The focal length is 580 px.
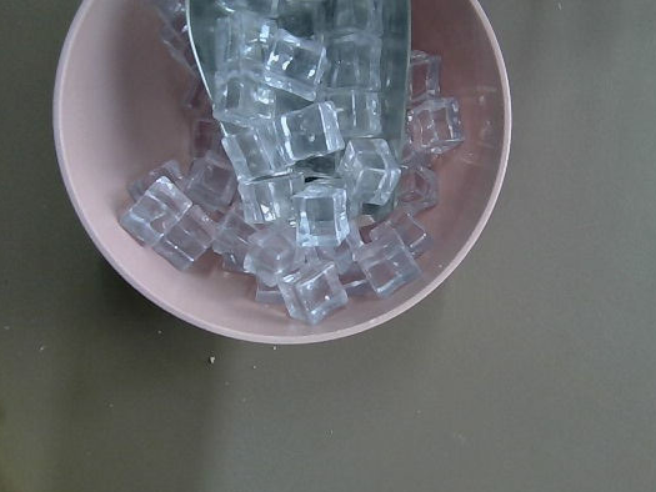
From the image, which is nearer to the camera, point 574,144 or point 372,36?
point 372,36

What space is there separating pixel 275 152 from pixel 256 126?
0.015m

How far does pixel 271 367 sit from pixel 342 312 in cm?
9.6

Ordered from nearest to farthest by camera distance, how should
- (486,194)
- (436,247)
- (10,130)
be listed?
(486,194) → (436,247) → (10,130)

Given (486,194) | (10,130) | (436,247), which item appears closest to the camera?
(486,194)

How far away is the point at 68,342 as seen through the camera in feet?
1.143

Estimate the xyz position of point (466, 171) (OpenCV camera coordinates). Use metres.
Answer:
(0.071, -0.038, 0.291)

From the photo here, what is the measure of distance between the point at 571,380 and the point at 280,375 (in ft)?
0.593

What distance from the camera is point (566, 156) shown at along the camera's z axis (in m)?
0.354

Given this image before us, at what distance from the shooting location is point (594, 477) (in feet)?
1.161

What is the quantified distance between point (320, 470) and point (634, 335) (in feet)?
0.697

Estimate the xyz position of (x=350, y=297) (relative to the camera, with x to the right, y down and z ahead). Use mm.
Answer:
(11, 25, 281)

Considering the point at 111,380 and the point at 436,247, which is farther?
the point at 111,380

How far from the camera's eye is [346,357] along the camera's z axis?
1.153ft

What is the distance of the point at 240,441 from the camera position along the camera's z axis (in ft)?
1.149

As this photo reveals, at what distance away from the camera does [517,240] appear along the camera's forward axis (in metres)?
0.353

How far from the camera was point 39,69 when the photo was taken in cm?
34.9

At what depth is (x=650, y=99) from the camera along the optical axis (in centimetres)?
35.5

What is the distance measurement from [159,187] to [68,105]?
0.174 feet

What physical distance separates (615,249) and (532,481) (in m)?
0.154

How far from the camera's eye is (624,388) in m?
0.354

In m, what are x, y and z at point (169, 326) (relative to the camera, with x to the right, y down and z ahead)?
(-0.095, 0.048, 0.350)

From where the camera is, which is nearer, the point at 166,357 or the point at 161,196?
the point at 161,196
